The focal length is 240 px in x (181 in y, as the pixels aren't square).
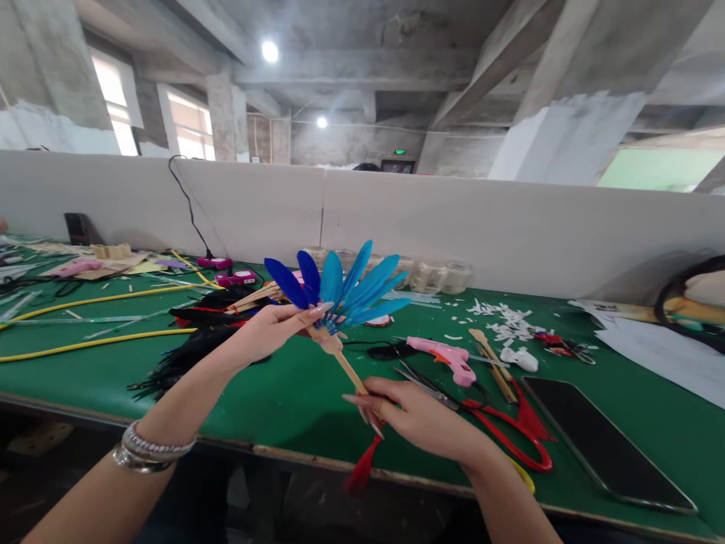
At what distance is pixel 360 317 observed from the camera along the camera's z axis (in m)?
0.25

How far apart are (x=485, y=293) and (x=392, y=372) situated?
523mm

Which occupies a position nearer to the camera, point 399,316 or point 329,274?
point 329,274

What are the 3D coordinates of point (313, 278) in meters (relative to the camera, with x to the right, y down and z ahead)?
(-0.051, 0.009, 0.240)

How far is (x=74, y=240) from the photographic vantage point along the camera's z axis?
71.3 centimetres

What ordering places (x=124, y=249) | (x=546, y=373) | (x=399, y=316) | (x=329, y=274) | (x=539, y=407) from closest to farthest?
1. (x=329, y=274)
2. (x=539, y=407)
3. (x=546, y=373)
4. (x=399, y=316)
5. (x=124, y=249)

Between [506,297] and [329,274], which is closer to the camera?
[329,274]

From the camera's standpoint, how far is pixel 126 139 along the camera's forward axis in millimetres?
3300

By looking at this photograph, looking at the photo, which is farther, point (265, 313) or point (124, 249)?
point (124, 249)

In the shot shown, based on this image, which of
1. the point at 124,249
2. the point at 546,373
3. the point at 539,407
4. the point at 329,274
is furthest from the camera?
the point at 124,249

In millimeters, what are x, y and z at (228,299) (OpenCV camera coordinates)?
(-305, 84, 503)

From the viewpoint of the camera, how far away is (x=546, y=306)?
75.4cm

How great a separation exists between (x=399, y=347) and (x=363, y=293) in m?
0.27

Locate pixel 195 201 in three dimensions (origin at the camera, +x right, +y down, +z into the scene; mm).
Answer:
(-517, -289, 669)

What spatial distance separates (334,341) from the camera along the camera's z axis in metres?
0.25

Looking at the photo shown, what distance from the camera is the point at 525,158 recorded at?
1865 mm

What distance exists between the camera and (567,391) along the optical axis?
1.342 ft

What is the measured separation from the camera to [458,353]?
1.410 ft

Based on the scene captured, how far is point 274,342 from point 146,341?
32.8 centimetres

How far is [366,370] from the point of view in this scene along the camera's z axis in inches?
15.12

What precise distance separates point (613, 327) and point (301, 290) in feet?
2.50

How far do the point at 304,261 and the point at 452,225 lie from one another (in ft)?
1.88

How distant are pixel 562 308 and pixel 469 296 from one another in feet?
0.81
